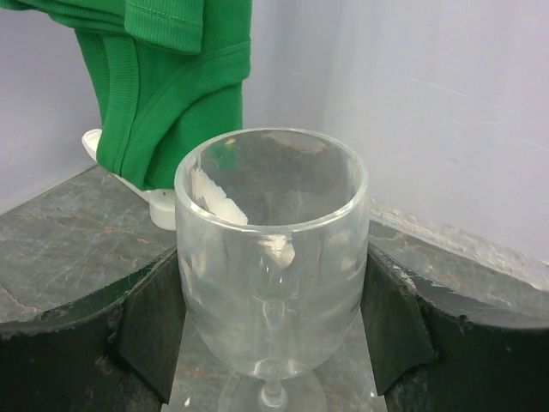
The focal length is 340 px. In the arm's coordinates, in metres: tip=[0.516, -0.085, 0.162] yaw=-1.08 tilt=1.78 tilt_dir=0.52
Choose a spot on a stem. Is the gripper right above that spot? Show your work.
Stem: pixel (273, 396)
Going straight down, the gripper lands at: (252, 389)
Offset right in the image ~ 0.015 m
Offset up in the image ~ -0.004 m
Image right, in the arm's axes = (cos(yaw), sin(yaw)) = (cos(-1.08), sin(-1.08)) = (0.471, -0.882)
Image up, in the arm's axes = (-sin(yaw), cos(yaw)) = (0.882, 0.471)
Move = offset right * image right + offset up * image up = 0.015 * (0.471, -0.882) + (-0.004) * (0.882, 0.471) = (0.004, -0.015) m
New position = tip + move = (0.516, -0.085) + (0.004, -0.015) = (0.520, -0.100) m
Length of the move = sqrt(0.004**2 + (-0.015)**2) = 0.016 m
Lined up (within 0.02 m)? 0.016 < 0.02, so yes
